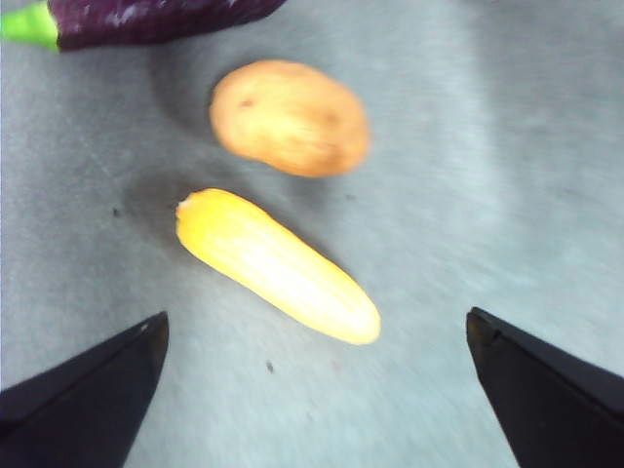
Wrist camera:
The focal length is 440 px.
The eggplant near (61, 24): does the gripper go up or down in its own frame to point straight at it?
up
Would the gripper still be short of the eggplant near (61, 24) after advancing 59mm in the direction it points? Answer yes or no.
yes
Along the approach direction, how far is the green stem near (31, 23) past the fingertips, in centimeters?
13.7cm
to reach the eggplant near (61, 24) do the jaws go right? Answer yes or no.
no
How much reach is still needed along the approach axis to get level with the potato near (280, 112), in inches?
5.1in
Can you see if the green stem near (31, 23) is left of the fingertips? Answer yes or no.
yes
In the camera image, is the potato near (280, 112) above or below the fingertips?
above
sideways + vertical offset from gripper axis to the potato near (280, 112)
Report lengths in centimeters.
left by 2.1cm and up by 5.0cm
